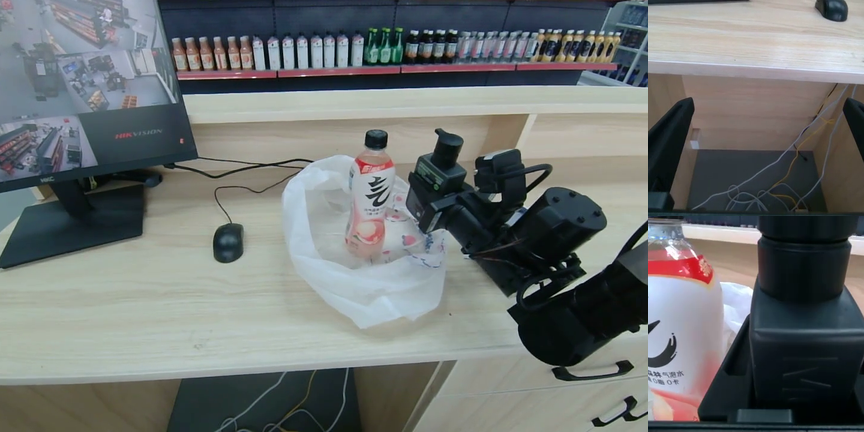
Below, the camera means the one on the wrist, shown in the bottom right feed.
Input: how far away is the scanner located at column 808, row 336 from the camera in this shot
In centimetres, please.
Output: About 5.1 centimetres
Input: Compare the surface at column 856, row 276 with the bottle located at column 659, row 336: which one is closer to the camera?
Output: The bottle located at column 659, row 336
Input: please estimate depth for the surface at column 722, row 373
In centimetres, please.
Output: About 7.9 centimetres
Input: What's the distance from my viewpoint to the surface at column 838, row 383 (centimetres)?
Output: About 6.0 centimetres
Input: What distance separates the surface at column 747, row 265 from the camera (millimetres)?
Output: About 436 millimetres
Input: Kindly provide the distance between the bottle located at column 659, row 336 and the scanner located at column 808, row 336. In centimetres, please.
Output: About 8.8 centimetres
